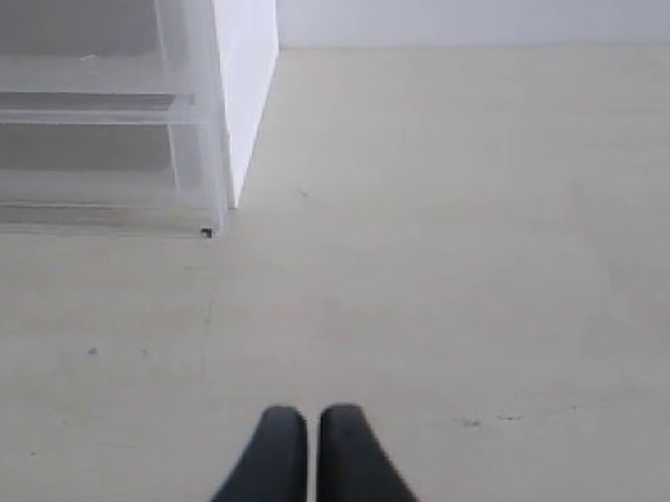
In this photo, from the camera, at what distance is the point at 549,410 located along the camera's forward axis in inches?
13.61

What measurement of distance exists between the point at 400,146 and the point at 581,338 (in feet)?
0.650

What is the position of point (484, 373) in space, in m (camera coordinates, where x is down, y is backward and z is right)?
(0.054, -0.365, 0.066)

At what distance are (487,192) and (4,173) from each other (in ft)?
0.917

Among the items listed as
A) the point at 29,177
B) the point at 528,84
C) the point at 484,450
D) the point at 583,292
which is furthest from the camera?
the point at 528,84

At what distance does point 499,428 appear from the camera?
1.114 ft

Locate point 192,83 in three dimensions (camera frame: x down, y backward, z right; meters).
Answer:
(-0.088, -0.430, -0.074)

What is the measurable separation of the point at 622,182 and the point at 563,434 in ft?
0.667

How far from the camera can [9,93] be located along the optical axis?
43.4 centimetres

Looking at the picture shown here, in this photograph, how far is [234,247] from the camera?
0.449 m

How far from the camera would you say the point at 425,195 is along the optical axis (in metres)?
0.483

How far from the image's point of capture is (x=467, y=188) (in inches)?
19.21

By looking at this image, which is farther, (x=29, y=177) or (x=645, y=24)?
(x=645, y=24)

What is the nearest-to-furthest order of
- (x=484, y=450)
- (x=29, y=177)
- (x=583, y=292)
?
(x=484, y=450) → (x=583, y=292) → (x=29, y=177)

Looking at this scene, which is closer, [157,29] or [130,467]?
[130,467]

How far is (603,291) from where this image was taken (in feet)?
1.335

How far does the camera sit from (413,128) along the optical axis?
55.0 cm

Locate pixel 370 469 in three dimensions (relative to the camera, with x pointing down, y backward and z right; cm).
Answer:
(2.5, -9.6, 0.4)

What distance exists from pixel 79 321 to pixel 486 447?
0.666 ft

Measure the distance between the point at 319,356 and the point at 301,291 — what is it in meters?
0.049

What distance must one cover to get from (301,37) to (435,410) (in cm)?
39.7

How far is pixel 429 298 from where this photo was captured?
1.337 feet

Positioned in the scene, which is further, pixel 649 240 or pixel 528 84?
pixel 528 84
